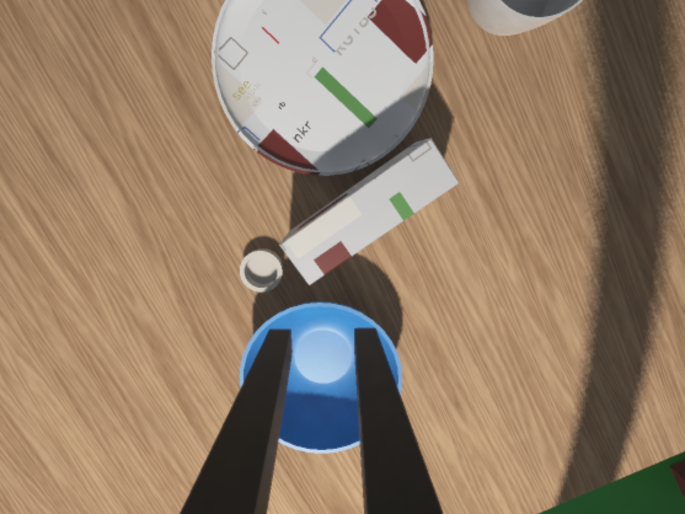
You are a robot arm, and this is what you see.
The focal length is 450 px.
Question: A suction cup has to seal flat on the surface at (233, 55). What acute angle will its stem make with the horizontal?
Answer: 74 deg

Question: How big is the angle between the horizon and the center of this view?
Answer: 78 deg

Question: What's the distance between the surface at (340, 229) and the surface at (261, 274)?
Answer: 4.0 in

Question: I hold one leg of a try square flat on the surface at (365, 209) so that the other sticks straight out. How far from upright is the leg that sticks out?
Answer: 0 deg

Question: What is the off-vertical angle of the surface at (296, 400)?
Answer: 45 deg

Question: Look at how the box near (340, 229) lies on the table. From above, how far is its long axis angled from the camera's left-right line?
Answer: 35 deg

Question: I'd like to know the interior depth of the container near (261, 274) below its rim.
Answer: 0.4 in

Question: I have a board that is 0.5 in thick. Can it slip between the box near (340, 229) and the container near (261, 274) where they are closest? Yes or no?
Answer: yes

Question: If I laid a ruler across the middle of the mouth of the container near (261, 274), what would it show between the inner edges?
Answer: 1.1 in

